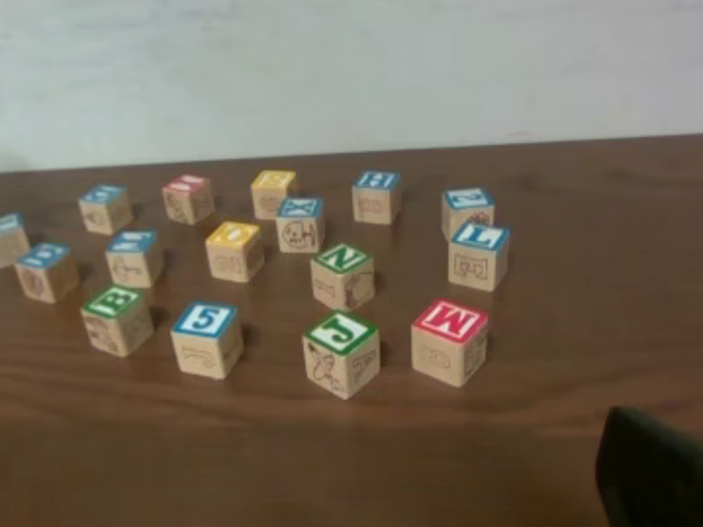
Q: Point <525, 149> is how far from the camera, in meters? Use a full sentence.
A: The distance between the lens and point <525, 149> is 0.600 m.
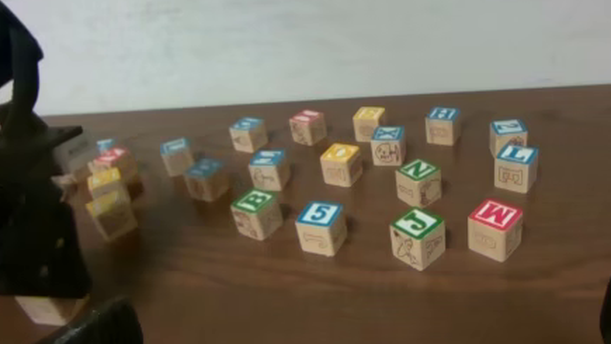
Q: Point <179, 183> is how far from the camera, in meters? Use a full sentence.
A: The distance between the lens and point <179, 183> is 0.518 m.
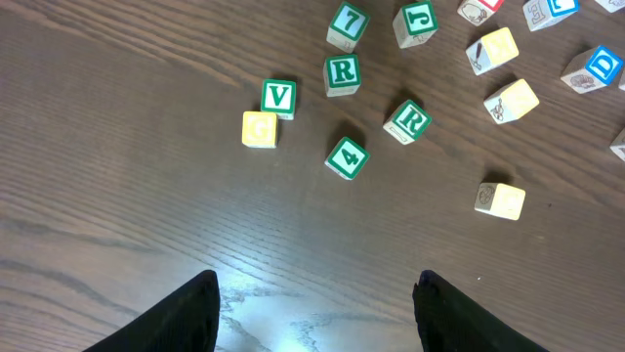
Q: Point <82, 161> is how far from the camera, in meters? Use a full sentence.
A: The distance between the lens and point <82, 161> is 0.311 m.
